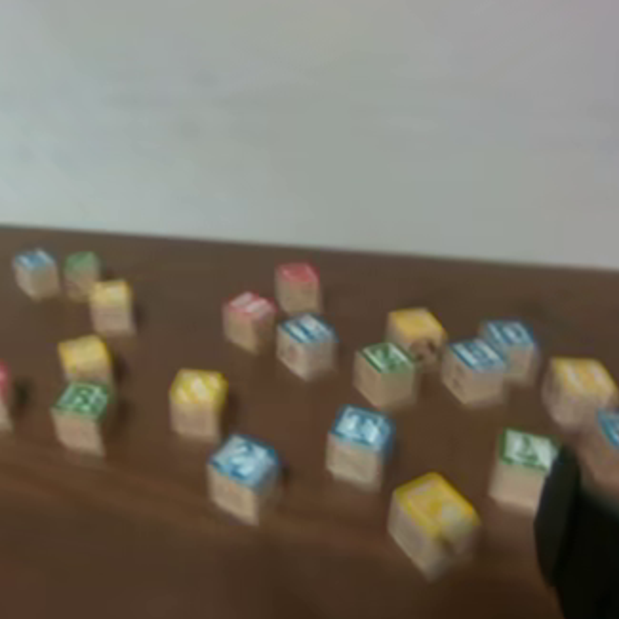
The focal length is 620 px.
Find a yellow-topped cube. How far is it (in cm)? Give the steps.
Location: (412, 330)
Opposite edges: (391, 312), (439, 350)
Apparent size = √((439 - 391)² + (350 - 312)²) = 61 px
Actual size ≈ 4.3 cm
Distance = focal length × actual size / apparent size = 620 × 4.3 / 61 = 43.7 cm
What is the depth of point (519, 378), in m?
0.428
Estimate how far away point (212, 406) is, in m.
0.389
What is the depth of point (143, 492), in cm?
36.4
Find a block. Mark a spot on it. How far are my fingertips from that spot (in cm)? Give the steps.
Where the fingertips would meet: at (221, 544), depth ≈ 9.5 cm
Block: at (433, 519), depth ≈ 30.1 cm
Ahead = object depth - fingertip depth = 30.1 - 9.5 = 20.6 cm
Right of the fingertips ≈ 10.3 cm
Down from the fingertips ≈ 6.4 cm
Straight-line distance = √(ahead² + right² + down²) = √(20.6² + 10.3² + 6.4²) = 23.9 cm
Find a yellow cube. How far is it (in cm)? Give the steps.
Location: (86, 360)
Opposite edges: (59, 359), (111, 359)
Apparent size = 111 - 59 = 52 px
Actual size ≈ 3.6 cm
Distance = focal length × actual size / apparent size = 620 × 3.6 / 52 = 42.9 cm
